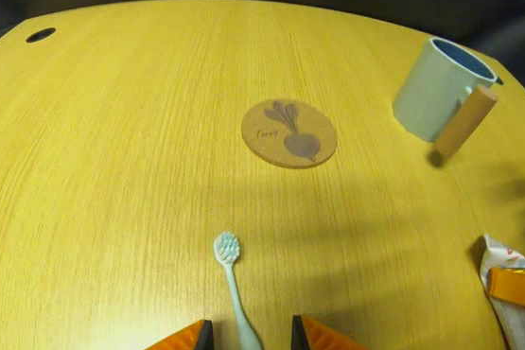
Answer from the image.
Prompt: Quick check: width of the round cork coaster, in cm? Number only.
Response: 8.4

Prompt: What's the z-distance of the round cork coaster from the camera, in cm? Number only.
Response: 25.2

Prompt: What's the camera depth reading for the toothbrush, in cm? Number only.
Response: 15.3

